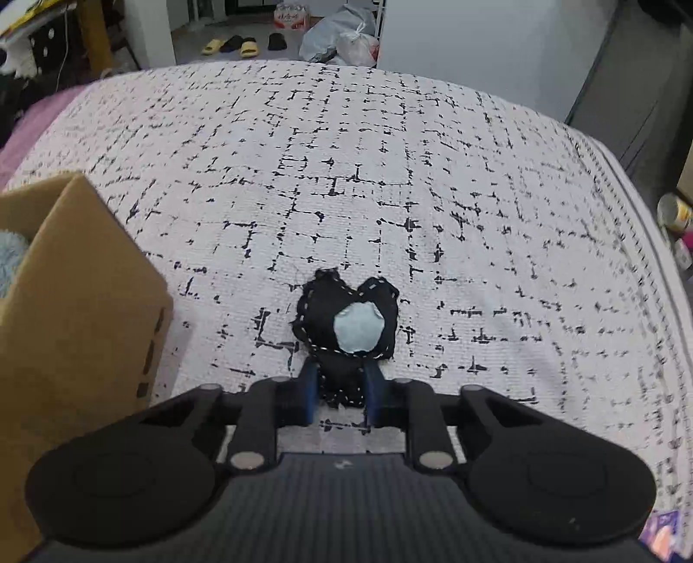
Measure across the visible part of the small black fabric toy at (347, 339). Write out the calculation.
Real size ~ 5.3 cm
Opposite edges: (293, 330), (393, 348)
Apparent size = sqrt((393 - 293)**2 + (348 - 330)**2) = 102 px
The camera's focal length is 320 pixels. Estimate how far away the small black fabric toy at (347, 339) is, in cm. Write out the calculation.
Depth = focal length * real size / apparent size = 320 * 5.3 / 102 = 16.6 cm
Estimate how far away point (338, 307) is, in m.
0.164
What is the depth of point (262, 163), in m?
0.244
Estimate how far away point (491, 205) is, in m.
0.242
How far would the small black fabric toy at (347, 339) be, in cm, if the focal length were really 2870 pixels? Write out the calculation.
Depth = focal length * real size / apparent size = 2870 * 5.3 / 102 = 149.1 cm
